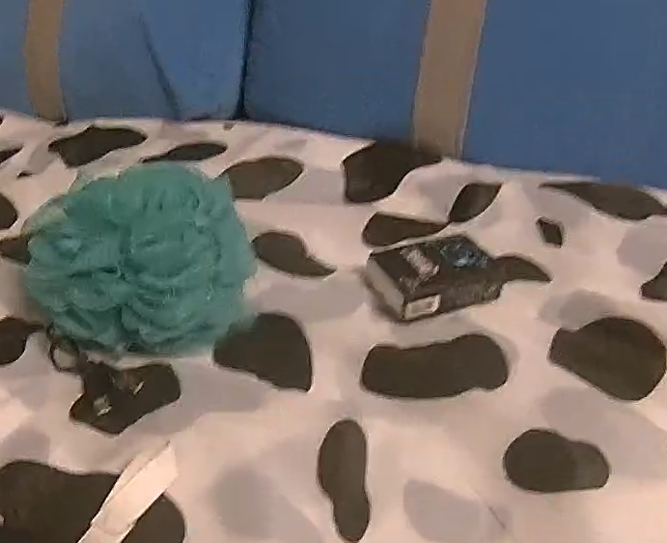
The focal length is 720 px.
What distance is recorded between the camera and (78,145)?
0.65m

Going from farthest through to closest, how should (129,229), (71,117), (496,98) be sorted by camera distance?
(71,117) > (496,98) > (129,229)

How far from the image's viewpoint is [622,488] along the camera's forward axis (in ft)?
0.98

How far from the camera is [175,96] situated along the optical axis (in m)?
0.65

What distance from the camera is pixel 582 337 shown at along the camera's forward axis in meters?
0.41

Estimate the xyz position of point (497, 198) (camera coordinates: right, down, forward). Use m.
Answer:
(0.122, -0.057, 0.538)

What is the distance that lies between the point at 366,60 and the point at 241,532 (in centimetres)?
42.0

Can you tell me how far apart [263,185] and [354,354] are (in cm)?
20.3

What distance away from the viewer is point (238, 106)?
0.67m

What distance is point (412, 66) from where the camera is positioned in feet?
1.90

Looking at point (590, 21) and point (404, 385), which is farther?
point (590, 21)

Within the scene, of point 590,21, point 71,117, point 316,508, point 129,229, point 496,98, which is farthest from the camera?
point 71,117

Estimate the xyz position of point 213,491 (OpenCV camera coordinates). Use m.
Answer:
(-0.057, 0.100, 0.322)

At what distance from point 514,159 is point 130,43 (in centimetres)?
36.2

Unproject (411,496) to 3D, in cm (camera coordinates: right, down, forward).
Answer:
(3.5, 10.2, 31.7)

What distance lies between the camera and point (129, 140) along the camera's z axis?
647mm

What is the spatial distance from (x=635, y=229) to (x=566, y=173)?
98 mm

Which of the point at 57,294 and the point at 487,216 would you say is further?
the point at 487,216

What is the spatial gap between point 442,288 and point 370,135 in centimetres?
23.0

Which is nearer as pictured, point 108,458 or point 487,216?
point 108,458

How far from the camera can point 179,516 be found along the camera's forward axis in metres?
0.31

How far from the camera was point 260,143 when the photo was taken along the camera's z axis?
609 millimetres

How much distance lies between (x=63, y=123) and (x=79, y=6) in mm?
126
